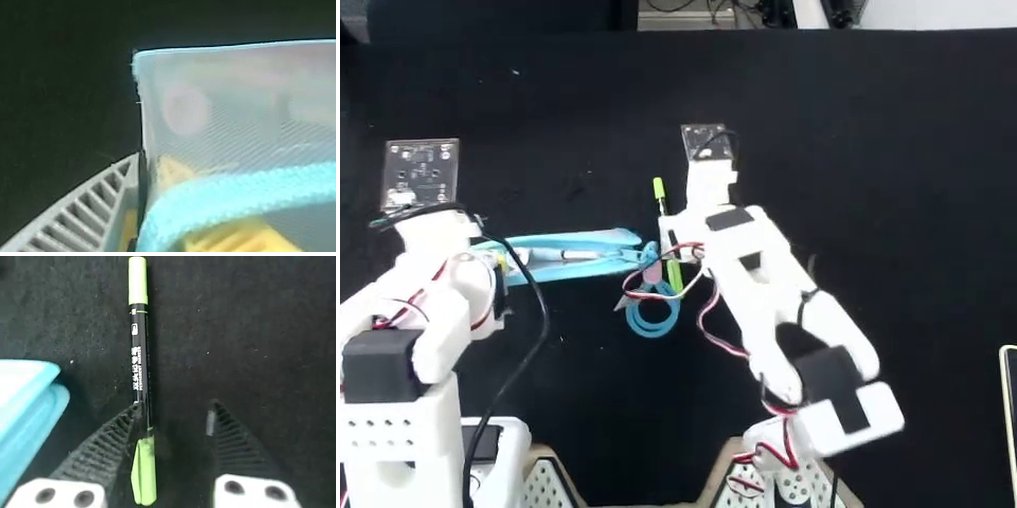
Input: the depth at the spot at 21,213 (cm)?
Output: Somewhere near 31 cm.
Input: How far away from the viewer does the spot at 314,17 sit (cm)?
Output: Maybe 32 cm.
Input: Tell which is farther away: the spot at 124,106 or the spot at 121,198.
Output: That would be the spot at 124,106.
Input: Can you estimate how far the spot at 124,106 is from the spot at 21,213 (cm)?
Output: ~9 cm
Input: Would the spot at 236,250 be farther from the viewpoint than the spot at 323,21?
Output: No.
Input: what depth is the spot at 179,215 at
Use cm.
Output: Estimated at 10 cm.
